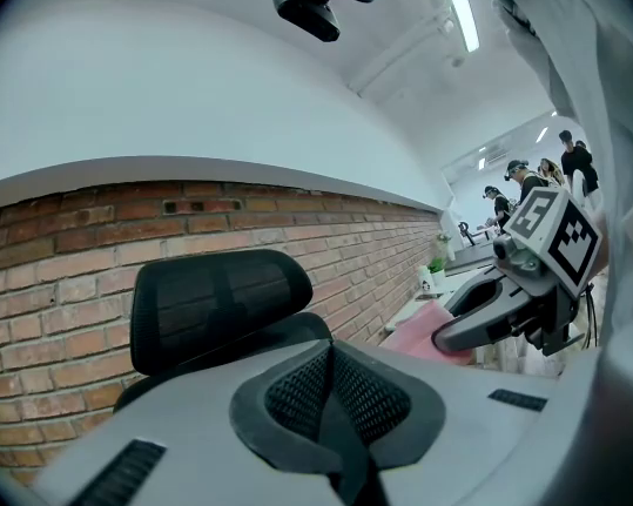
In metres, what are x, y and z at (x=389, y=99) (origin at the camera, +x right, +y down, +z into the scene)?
(1.130, -2.475, 2.114)

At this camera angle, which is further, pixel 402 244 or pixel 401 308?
pixel 402 244

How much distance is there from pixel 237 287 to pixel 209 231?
0.943ft

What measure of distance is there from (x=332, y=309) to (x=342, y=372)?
0.67m

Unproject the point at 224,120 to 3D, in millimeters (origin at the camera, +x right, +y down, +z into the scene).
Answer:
(-332, -469, 499)

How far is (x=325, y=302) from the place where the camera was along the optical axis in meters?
0.72

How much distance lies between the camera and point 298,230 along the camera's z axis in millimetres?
775

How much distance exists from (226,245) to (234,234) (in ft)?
0.18

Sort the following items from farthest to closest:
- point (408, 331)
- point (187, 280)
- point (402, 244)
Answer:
point (402, 244), point (187, 280), point (408, 331)

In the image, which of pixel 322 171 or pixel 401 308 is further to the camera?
pixel 401 308

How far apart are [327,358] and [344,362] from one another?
0.01 m

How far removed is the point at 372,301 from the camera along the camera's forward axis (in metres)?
0.92

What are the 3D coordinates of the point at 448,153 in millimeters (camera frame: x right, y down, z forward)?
(2218, -1711, 2278)

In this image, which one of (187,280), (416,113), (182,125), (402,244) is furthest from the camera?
(416,113)

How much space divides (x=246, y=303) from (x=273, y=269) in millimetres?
108

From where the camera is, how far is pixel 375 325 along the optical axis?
853 millimetres

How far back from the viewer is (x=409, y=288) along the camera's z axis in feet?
4.03

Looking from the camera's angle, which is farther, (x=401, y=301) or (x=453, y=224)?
(x=453, y=224)

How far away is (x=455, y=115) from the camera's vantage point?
6.051 ft

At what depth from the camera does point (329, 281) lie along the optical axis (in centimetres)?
78.0

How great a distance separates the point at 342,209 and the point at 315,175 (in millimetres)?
382

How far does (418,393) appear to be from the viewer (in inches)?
1.92

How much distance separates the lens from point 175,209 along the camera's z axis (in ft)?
1.55
